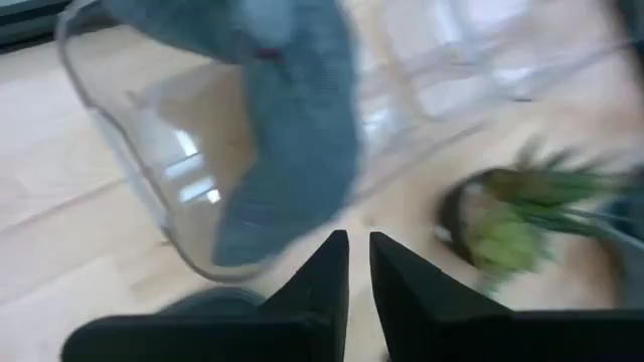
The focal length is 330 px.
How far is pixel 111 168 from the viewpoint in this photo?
0.822 ft

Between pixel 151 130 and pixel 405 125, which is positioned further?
pixel 405 125

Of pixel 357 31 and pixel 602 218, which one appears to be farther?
pixel 602 218

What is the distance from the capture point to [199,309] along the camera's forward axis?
0.243 meters

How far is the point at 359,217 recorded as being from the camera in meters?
0.317

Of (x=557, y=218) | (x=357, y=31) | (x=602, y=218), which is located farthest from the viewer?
(x=602, y=218)

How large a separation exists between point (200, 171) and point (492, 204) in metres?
0.257

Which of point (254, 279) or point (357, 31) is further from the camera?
point (357, 31)

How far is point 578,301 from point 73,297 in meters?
0.537

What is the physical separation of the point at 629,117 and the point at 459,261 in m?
0.389

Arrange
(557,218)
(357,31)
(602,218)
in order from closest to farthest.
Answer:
(557,218) → (357,31) → (602,218)

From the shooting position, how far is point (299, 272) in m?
0.076

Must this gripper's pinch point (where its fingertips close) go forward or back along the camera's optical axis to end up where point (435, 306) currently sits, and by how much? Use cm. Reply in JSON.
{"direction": "back", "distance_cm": 5.0}

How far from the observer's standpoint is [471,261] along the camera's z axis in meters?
0.302

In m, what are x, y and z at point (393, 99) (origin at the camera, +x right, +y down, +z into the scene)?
(0.073, -0.091, 0.345)

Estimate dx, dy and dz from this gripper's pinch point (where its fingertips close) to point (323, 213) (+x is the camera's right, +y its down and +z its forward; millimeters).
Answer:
(-11, -1, 91)

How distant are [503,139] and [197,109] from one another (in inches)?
13.60

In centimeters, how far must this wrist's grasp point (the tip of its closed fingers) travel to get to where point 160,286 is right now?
20.9

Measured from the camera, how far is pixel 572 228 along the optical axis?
0.919 feet

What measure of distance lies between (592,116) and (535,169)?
0.911 feet

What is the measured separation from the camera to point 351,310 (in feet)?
1.002

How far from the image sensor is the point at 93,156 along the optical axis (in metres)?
0.247

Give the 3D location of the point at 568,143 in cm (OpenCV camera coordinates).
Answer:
(32.6, -5.6, 43.3)

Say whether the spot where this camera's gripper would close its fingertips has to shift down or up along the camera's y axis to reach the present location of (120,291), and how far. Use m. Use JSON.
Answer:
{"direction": "down", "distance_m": 0.061}

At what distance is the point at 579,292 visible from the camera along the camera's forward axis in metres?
0.412

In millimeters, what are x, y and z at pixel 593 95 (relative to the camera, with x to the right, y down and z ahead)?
(385, -129, 463)

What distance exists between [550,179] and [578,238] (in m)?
0.216
